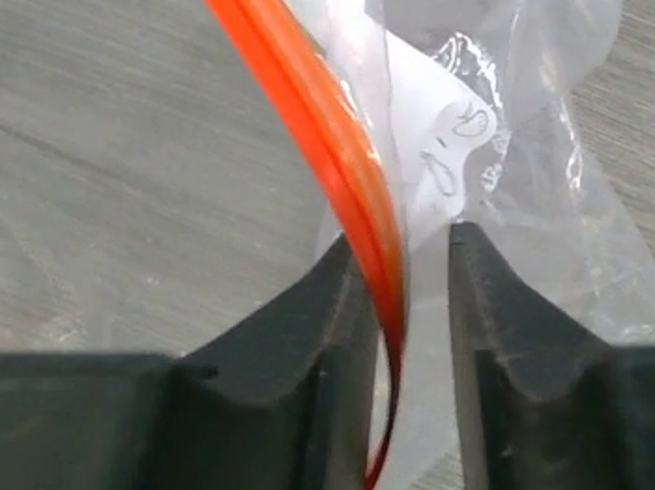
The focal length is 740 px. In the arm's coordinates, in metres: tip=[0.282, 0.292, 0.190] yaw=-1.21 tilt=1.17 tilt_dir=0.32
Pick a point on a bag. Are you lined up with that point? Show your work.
Bag: at (83, 120)
Where the gripper would land if lowered straight down: (374, 307)
Gap right in the image ≈ -0.130 m
Gap up in the image ≈ 0.078 m
Image right, in the arm's axes = (cos(yaw), sin(yaw)) = (cos(-1.21), sin(-1.21)) = (0.353, -0.936)
Image up, in the arm's axes = (-sin(yaw), cos(yaw)) = (0.936, 0.353)
Move = gap right * image right + gap up * image up = -0.130 * (0.353, -0.936) + 0.078 * (0.936, 0.353) = (0.027, 0.149) m
Goal = tip + move = (0.282, 0.292) + (0.027, 0.149) = (0.309, 0.441) m
Length of the move = sqrt(0.027^2 + 0.149^2) = 0.151 m
Lined up (within 0.02 m)? 0.151 >= 0.02, so no
